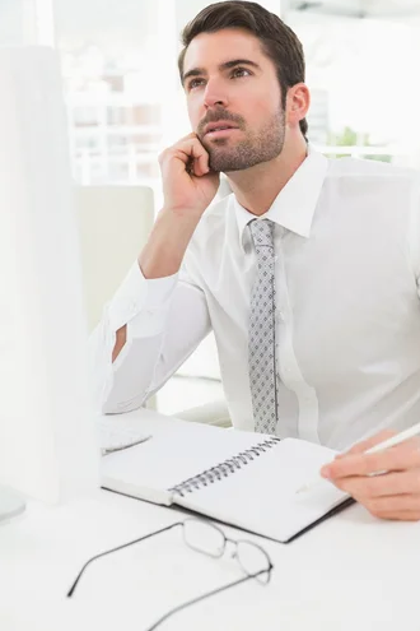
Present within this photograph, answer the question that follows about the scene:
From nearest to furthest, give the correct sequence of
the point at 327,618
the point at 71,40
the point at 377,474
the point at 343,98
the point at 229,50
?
1. the point at 327,618
2. the point at 377,474
3. the point at 229,50
4. the point at 71,40
5. the point at 343,98

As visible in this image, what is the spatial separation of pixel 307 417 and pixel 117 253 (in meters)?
0.57

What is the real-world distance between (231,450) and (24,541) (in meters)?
0.29

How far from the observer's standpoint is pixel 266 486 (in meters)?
0.94

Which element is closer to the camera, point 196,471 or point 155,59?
point 196,471

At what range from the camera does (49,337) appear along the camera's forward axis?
639 millimetres

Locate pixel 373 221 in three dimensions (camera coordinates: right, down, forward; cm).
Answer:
(29, -17, 152)

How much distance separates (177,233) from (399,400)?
50cm

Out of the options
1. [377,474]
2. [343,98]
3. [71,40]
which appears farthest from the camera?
[343,98]

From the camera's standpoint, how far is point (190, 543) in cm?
83

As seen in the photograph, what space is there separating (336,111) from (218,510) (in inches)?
282

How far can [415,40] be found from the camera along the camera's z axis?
7.65 metres

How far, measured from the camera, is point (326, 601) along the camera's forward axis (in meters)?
0.71

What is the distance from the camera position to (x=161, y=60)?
615 centimetres

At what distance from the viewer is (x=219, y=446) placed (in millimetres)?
1072

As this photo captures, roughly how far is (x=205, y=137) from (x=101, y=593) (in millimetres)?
1016

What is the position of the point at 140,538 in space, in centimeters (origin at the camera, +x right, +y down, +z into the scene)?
(-7, 21, 84)

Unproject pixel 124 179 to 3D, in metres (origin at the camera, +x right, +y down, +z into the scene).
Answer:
(-0.63, -1.00, 6.29)

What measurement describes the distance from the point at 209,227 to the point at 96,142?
466 cm

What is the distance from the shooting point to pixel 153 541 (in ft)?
2.74

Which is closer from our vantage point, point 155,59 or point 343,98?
point 155,59

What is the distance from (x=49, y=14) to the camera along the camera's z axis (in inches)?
207

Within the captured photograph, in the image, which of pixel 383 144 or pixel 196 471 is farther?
pixel 383 144
